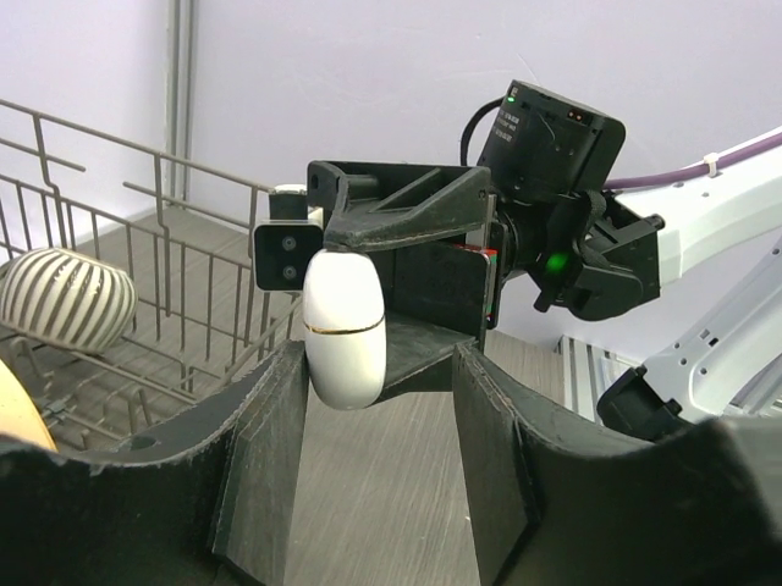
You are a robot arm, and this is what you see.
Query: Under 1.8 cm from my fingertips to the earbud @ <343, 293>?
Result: No.
